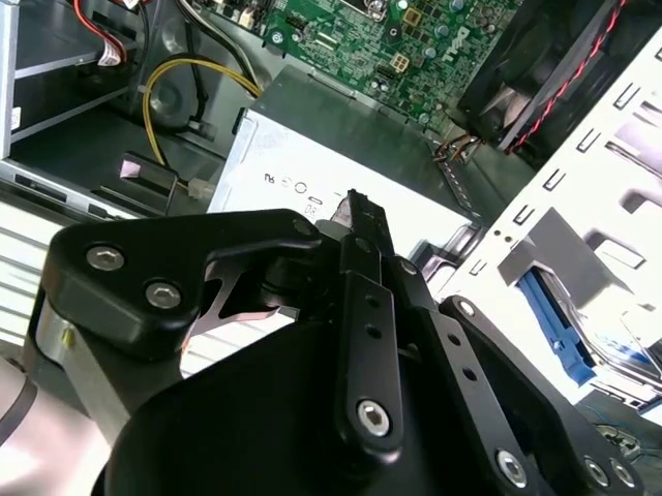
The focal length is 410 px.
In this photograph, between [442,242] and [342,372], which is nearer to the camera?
[342,372]

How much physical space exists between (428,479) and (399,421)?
0.01 metres

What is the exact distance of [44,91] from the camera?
22.9 cm

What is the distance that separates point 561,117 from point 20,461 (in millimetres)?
500

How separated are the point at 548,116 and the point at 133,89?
0.992 feet

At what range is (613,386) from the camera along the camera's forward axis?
0.29m

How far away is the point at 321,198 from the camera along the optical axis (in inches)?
8.72

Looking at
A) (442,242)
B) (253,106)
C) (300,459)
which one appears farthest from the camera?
(442,242)

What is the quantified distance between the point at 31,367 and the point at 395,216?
177mm

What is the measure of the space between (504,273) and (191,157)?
0.31 m

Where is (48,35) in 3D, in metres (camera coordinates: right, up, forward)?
(-0.170, 0.127, 0.244)

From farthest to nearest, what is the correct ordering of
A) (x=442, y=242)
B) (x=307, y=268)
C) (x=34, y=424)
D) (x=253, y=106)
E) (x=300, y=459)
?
(x=34, y=424), (x=442, y=242), (x=253, y=106), (x=307, y=268), (x=300, y=459)

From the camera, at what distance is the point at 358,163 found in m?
0.21

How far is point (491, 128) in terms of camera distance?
231 millimetres

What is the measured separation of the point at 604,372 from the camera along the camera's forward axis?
0.29 meters

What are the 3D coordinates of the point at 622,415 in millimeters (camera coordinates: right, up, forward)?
(1289, -752, 1785)

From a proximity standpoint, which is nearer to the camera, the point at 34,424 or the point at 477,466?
the point at 477,466

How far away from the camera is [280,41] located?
30.7 cm

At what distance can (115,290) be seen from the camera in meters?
0.07

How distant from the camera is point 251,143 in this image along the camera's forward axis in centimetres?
20.6

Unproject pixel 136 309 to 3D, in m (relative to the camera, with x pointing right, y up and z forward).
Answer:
(-0.032, -0.011, 0.068)

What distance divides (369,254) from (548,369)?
49.4 centimetres

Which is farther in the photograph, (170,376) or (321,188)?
(321,188)
